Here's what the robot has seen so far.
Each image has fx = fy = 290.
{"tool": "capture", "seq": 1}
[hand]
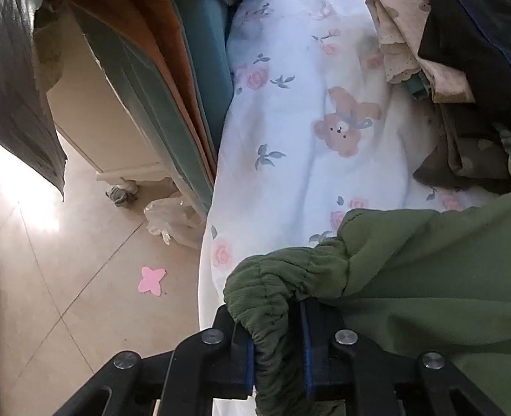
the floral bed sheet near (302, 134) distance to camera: 7.7 inches
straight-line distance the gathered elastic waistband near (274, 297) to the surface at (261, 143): 4.9 inches
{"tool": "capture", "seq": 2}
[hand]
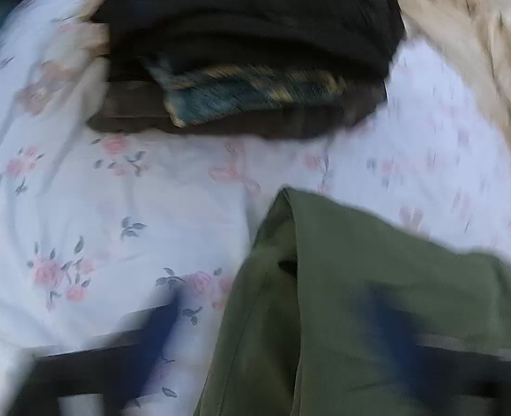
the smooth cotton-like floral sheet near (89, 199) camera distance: 7.7 inches
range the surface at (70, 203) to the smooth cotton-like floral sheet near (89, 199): 0.6 inches
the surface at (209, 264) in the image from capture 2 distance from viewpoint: 8.2 inches
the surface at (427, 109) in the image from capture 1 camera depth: 8.1 inches
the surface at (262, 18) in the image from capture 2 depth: 6.7 inches
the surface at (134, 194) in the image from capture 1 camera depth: 30.6 inches
